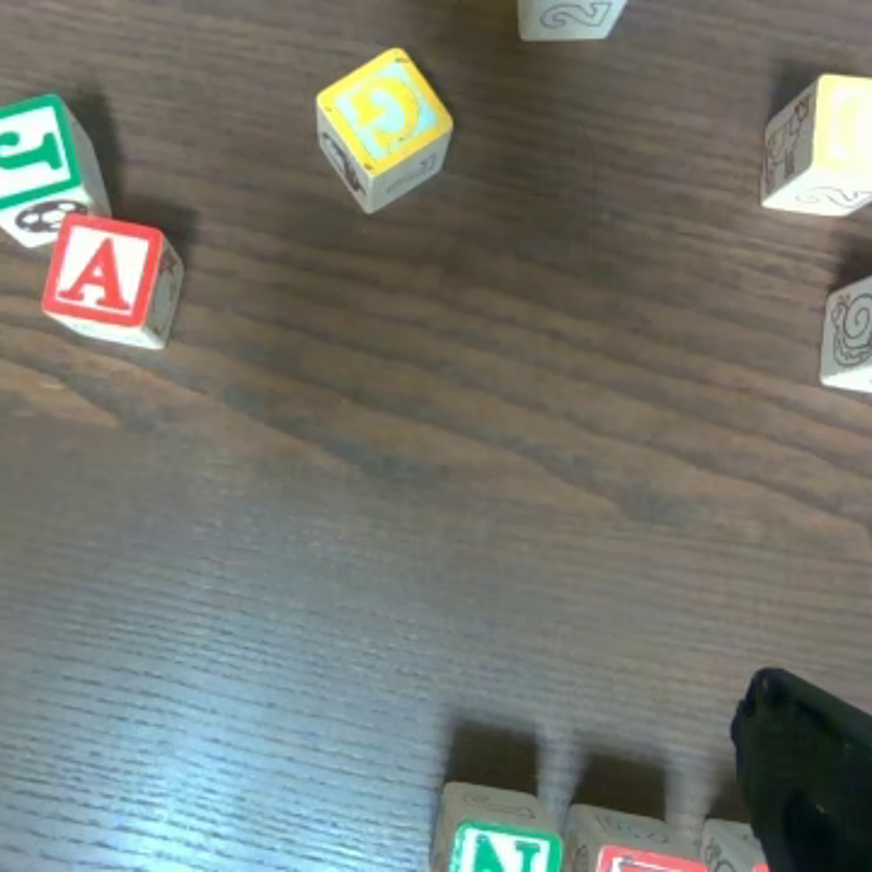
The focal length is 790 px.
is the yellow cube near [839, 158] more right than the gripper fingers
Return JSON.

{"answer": true}

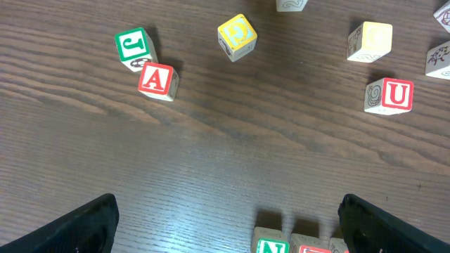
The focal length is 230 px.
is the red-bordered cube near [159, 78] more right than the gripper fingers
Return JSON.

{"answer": false}

